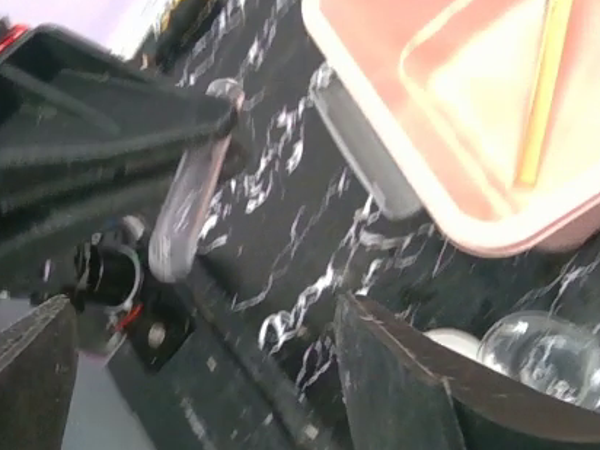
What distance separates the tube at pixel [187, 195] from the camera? 189 mm
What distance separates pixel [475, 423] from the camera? 75 mm
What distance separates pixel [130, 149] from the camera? 180 mm
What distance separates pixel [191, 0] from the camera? 644 mm
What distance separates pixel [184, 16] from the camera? 648 mm
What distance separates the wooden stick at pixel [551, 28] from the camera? 423 mm
